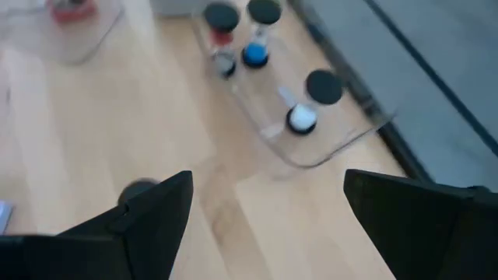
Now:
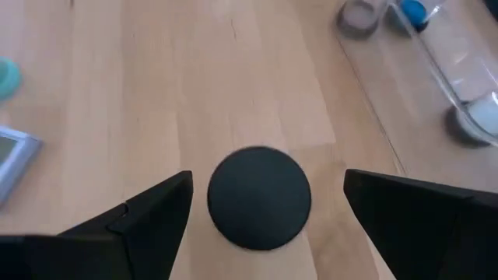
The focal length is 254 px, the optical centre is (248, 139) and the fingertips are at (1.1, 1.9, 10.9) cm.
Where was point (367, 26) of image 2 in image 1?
[225, 71]
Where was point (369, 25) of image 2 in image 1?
[226, 69]
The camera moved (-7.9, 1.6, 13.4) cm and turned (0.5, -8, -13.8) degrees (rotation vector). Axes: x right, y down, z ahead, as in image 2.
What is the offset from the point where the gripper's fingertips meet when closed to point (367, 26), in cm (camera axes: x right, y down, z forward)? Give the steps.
Same point in image 1: (225, 71)
Lens distortion: small
With the camera's turn undone = (225, 71) rotated by (-0.5, 8, 13.8) degrees = (277, 74)
Parallax in x = 277 - 367 = -90 px
Pixels from centre = 277 - 248 = 29 px
Depth = (focal length * move right - pixels from centre * move ahead) / parallax = (254 * (-7.9) - 29 * 13.4) / (-90) = (-2006.6 - 388.6) / (-90) = -2395.2 / (-90) = 26.6 cm
Right of the camera: about 12.7 cm
Down from the camera: about -11.9 cm
From the fingertips = (right, down, depth) - fingertips = (12.7, -11.9, 26.6) - (1.1, 1.9, 10.9) = (11.6, -13.8, 15.7) cm
Between the fingers? no
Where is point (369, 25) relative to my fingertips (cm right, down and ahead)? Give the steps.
Same point in image 1: (226, 69)
Lens distortion: small
With the camera's turn undone = (226, 69) rotated by (-0.5, 8, 13.8) degrees = (278, 72)
Parallax in x = 278 - 369 = -91 px
Pixels from centre = 278 - 248 = 30 px
Depth = (focal length * move right - pixels from centre * move ahead) / parallax = (254 * (-7.9) - 30 * 13.4) / (-91) = (-2006.6 - 402) / (-91) = -2408.6 / (-91) = 26.5 cm
Right of the camera: about 12.8 cm
Down from the camera: about -12.0 cm
From the fingertips = (right, down, depth) - fingertips = (12.8, -12.0, 26.5) - (1.1, 1.9, 10.9) = (11.7, -13.9, 15.6) cm
Between the fingers? no
